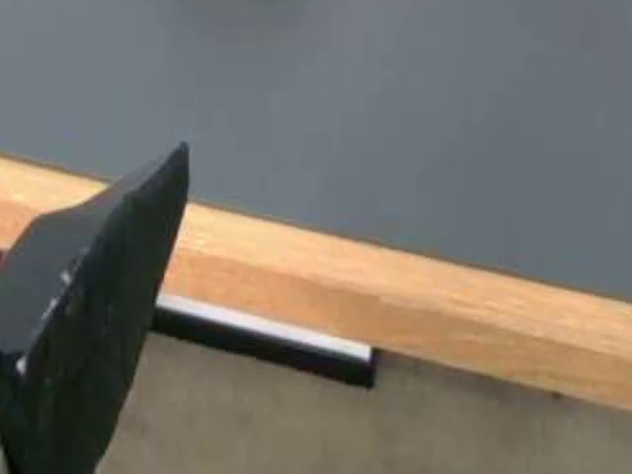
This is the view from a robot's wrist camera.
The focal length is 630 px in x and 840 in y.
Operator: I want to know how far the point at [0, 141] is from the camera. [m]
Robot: 0.276 m
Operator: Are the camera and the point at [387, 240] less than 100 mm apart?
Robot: Nope
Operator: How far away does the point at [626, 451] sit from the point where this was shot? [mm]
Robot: 1267 mm
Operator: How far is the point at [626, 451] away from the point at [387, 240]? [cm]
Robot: 122.9 cm
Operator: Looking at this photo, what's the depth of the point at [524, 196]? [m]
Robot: 0.286 m
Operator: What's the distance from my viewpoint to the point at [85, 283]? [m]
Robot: 0.094 m
